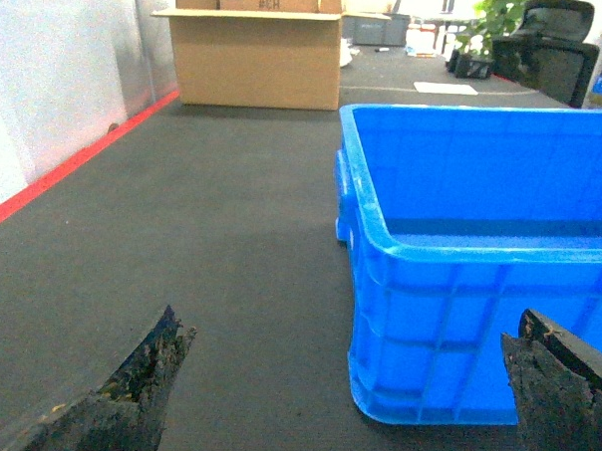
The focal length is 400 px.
Question: Roughly how far is point (x=589, y=406) from point (x=87, y=25) in the actual scene?
Answer: Approximately 40.8 inches.

Question: Depth to point (x=525, y=32), please.
Answer: Looks like 65.3 inches.

Question: So how far away from us is point (x=326, y=209) in this picture?
Answer: 24.4 inches or so.

